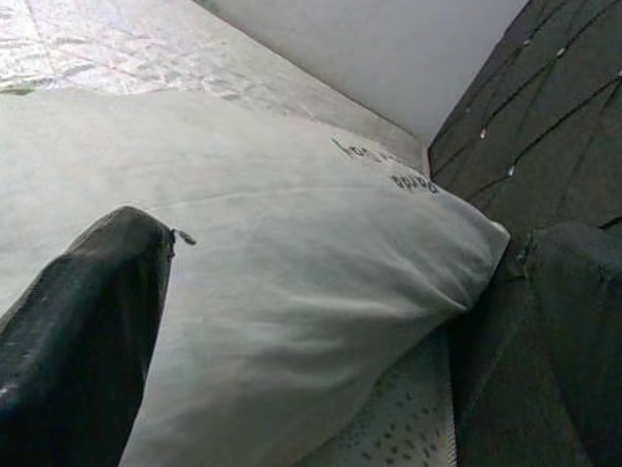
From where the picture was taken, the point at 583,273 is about 8.3 centimetres away.
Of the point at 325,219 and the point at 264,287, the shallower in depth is the point at 264,287.
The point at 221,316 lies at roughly 26.1 centimetres from the camera.
